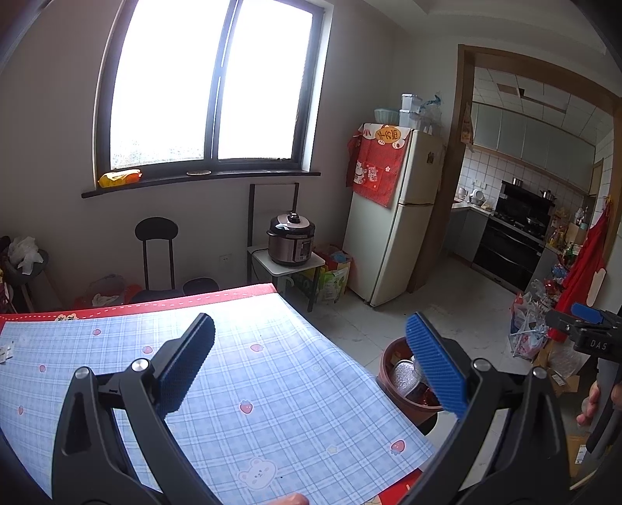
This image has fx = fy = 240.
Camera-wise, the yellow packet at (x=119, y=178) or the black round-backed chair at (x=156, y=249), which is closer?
The yellow packet, I think.
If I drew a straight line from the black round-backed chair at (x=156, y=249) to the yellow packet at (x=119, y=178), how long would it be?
They're about 0.49 m apart.
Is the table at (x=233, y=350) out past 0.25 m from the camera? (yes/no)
Yes.
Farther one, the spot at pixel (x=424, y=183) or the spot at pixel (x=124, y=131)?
Farther: the spot at pixel (x=424, y=183)
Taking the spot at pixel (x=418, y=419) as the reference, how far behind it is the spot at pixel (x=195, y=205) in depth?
Around 0.83 m, I think.
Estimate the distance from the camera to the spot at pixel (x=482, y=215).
About 2.56 m from the camera.
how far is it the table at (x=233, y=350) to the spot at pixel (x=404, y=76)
I get 2.38 m.
